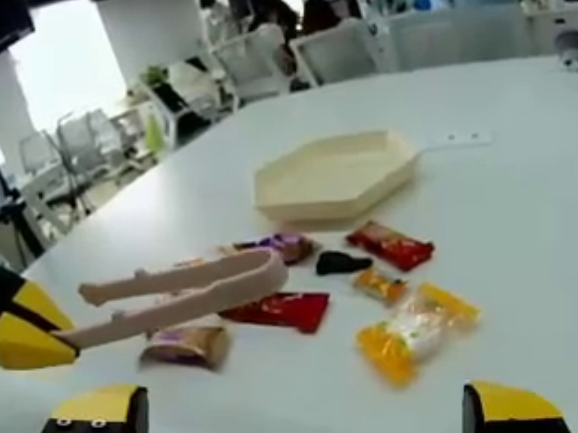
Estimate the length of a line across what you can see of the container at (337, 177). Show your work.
Real size: about 19.9 cm
Edge pixels: (254, 194), (416, 167)
Size in pixels = sqrt((416 - 254)^2 + (194 - 167)^2) = 164 px
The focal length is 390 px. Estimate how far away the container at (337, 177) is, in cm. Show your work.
Depth = focal length * real size / size in pixels = 390 * 19.9 / 164 = 47.3 cm
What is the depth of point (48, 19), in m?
3.944
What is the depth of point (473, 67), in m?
0.904
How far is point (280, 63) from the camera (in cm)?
219.7
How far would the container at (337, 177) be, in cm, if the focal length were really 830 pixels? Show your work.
Depth = focal length * real size / size in pixels = 830 * 19.9 / 164 = 100.7 cm
